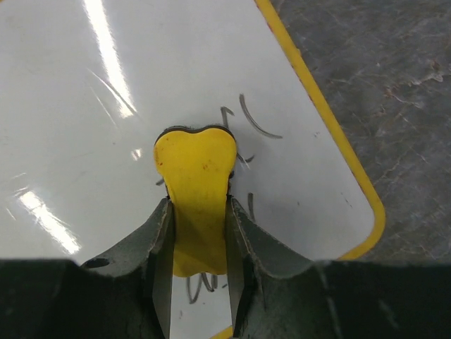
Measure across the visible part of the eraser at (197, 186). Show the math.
Actual size ≈ 6.7 cm
Opposite edges: (193, 130), (204, 272)
Apparent size = sqrt((204 - 193)^2 + (272 - 130)^2) = 142 px
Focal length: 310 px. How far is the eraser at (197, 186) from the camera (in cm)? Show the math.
Distance from the camera = focal length * actual size / apparent size = 310 * 6.7 / 142 = 14.6 cm
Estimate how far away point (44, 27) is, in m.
0.147
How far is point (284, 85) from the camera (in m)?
0.159
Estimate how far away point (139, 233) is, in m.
0.098
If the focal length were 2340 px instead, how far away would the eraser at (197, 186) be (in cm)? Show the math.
Distance from the camera = focal length * actual size / apparent size = 2340 * 6.7 / 142 = 110.4 cm
